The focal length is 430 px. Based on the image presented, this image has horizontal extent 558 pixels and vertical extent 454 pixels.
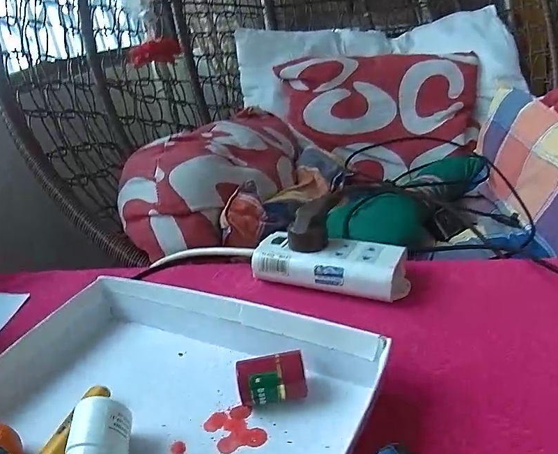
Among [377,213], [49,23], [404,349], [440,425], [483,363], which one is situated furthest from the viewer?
[49,23]

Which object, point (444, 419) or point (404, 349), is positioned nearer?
point (444, 419)

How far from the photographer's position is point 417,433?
21.7 centimetres

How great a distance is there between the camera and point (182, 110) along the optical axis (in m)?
0.777

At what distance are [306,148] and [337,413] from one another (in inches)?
20.95

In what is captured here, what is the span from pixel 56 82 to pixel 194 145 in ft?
0.793

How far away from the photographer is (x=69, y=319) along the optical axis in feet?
1.063

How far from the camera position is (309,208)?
36.9cm

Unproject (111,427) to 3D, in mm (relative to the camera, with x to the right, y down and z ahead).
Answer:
(-92, 111, 207)

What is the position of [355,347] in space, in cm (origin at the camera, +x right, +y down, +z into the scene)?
(4.7, 7.0, 24.9)

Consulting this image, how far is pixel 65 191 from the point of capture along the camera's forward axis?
464 millimetres

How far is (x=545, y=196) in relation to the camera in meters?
0.431

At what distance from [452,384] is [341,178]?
461mm

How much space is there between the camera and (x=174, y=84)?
0.774 m

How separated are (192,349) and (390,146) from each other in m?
0.544

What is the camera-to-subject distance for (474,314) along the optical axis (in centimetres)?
30.2

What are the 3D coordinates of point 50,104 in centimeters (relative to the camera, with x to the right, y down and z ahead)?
(-30.4, -18.7, 52.5)

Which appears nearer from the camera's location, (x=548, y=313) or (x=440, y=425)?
(x=440, y=425)

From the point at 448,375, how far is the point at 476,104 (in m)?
0.625

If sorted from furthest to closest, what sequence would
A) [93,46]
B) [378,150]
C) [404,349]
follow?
[378,150]
[93,46]
[404,349]

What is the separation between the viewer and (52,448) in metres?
0.211

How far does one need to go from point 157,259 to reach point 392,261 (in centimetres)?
25.3

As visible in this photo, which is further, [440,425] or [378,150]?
[378,150]
